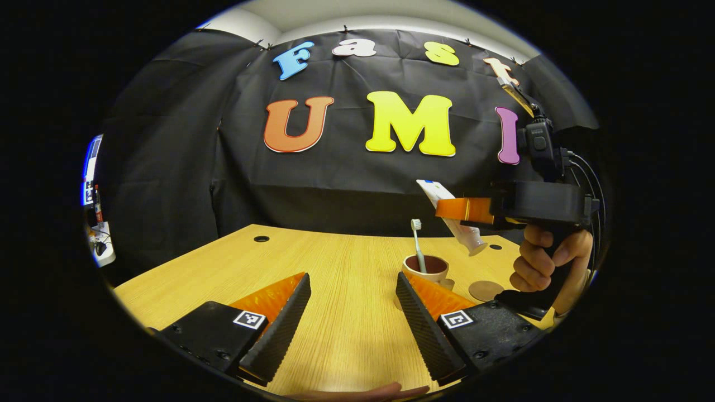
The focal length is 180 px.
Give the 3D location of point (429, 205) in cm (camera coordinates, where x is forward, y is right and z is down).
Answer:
(61.4, 27.1, 0.6)

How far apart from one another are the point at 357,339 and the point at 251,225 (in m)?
0.65

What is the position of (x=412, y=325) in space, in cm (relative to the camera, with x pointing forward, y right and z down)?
(8.7, 3.7, 9.1)

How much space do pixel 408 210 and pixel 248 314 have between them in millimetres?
616

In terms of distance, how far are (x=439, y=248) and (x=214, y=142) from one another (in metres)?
0.99

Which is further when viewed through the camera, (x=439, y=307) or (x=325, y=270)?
(x=325, y=270)

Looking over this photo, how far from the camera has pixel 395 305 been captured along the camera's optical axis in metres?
0.24

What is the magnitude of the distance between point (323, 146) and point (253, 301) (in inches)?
24.43

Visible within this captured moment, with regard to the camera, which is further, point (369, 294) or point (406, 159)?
point (406, 159)

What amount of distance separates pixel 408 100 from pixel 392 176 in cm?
35.8

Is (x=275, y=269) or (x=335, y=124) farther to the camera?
(x=335, y=124)

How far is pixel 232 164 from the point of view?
0.61 m

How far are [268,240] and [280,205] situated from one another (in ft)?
0.66

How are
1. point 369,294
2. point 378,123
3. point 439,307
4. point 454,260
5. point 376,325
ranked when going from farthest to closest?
point 378,123
point 454,260
point 369,294
point 376,325
point 439,307

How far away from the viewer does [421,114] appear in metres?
0.57

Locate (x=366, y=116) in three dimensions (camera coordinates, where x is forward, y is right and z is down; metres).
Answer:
(0.599, 0.042, -0.376)

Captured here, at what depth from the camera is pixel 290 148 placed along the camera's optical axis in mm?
623

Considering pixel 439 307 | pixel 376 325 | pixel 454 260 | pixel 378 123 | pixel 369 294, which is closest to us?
pixel 439 307

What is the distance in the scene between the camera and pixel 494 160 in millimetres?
556

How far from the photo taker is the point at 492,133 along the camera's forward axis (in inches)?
21.15

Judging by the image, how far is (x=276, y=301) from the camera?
3.59 inches

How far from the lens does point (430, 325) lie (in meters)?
0.07

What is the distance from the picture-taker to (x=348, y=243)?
539 mm
